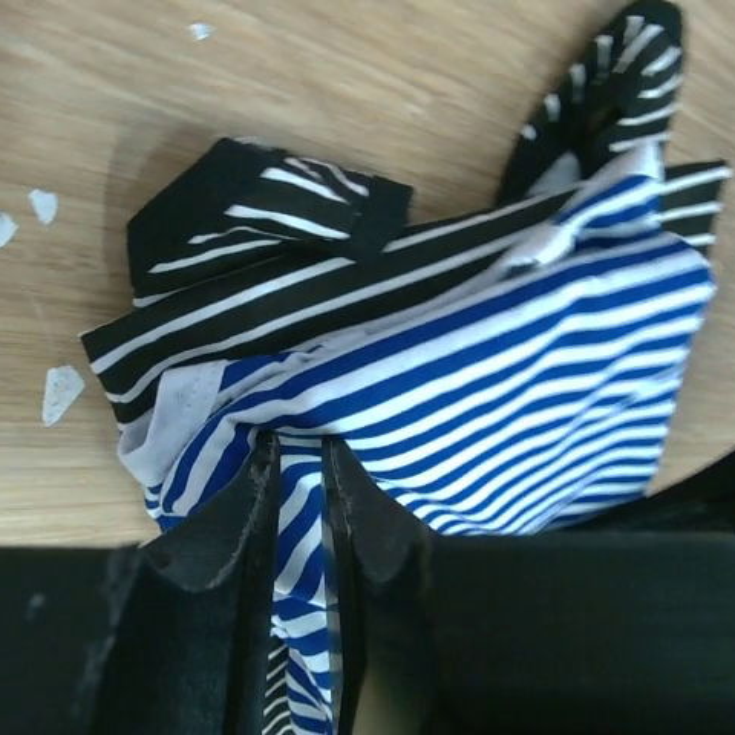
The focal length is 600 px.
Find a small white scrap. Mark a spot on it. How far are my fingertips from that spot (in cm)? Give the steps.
Where the fingertips would meet: pixel (303, 444), depth ≈ 14.9 cm
Small white scrap: pixel (65, 383), depth ≈ 14.8 cm
Forward = object depth − fingertip depth = 14.8 − 14.9 = -0.1 cm
Right of the fingertips ≈ -5.9 cm
Down from the fingertips ≈ -1.5 cm
Distance = √(forward² + right² + down²) = √((-0.1)² + (-5.9)² + (-1.5)²) = 6.1 cm
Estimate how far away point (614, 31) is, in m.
0.18
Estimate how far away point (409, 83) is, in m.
0.16
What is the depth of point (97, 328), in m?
0.13
